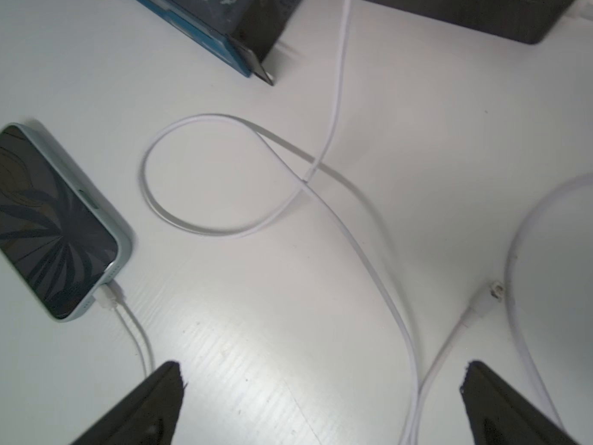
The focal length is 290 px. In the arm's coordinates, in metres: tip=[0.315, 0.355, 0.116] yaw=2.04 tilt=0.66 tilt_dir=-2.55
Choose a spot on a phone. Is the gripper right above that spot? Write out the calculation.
Phone: at (66, 245)
Where the gripper would land: (337, 322)
Error right in the picture ~ -0.201 m
Error up in the picture ~ 0.048 m
Picture right, in the arm's axes = (cos(yaw), sin(yaw)) = (cos(2.04), sin(2.04)) = (-0.452, 0.892)
Picture up, in the arm's axes = (-sin(yaw), cos(yaw)) = (-0.892, -0.452)
Move = error right * picture right + error up * picture up = -0.201 * (-0.452, 0.892) + 0.048 * (-0.892, -0.452) = (0.048, -0.201) m
Target = tip + move = (0.315, 0.355) + (0.048, -0.201) = (0.363, 0.154) m
Distance to move = sqrt(0.048**2 + (-0.201)**2) = 0.207 m
Lined up (within 0.02 m)? 0.207 >= 0.02, so no
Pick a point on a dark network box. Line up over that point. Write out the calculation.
Dark network box: at (229, 0)
Where the gripper would land: (337, 322)
Error right in the picture ~ -0.065 m
Error up in the picture ~ 0.189 m
Picture right, in the arm's axes = (cos(yaw), sin(yaw)) = (cos(2.04), sin(2.04)) = (-0.452, 0.892)
Picture up, in the arm's axes = (-sin(yaw), cos(yaw)) = (-0.892, -0.452)
Move = error right * picture right + error up * picture up = -0.065 * (-0.452, 0.892) + 0.189 * (-0.892, -0.452) = (-0.139, -0.143) m
Target = tip + move = (0.315, 0.355) + (-0.139, -0.143) = (0.176, 0.212) m
Distance to move = sqrt((-0.139)**2 + (-0.143)**2) = 0.199 m
Lined up before moving (within 0.02 m)? 0.199 >= 0.02, so no
